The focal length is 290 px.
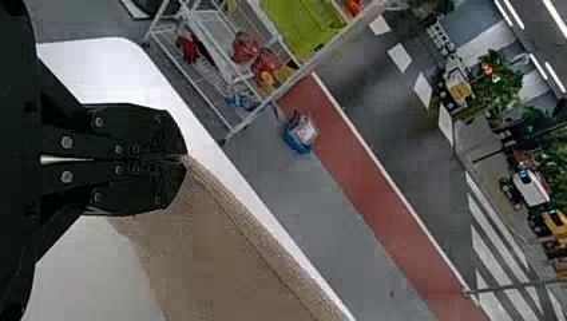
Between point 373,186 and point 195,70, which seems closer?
point 195,70

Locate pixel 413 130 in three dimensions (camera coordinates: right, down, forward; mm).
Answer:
(2051, -456, 4549)

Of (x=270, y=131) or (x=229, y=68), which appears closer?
(x=229, y=68)

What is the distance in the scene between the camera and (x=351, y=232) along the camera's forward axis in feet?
6.999

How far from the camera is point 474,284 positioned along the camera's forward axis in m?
3.295

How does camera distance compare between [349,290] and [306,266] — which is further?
[349,290]

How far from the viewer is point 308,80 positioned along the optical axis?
2801mm

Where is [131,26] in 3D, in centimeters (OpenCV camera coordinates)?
(-85.6, -75.2, 161.8)

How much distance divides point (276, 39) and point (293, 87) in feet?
2.876

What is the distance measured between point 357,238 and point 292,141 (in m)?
0.872

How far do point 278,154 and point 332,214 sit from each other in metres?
0.581

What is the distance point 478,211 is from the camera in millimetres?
4856

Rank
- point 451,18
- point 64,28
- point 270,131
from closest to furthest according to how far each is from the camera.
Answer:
point 64,28 < point 270,131 < point 451,18

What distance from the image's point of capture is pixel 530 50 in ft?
29.061

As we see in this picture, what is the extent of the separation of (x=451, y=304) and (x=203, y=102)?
2.839 metres

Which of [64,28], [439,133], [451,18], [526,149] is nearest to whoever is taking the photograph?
[64,28]

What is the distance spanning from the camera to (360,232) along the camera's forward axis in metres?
2.215

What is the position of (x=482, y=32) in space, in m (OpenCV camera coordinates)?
(6.803, -4.343, 9.828)

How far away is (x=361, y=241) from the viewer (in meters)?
2.167

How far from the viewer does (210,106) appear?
5.619 ft

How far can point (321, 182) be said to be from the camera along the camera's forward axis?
85.43 inches

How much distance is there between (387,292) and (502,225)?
4959 millimetres

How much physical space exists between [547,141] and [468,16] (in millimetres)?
4943
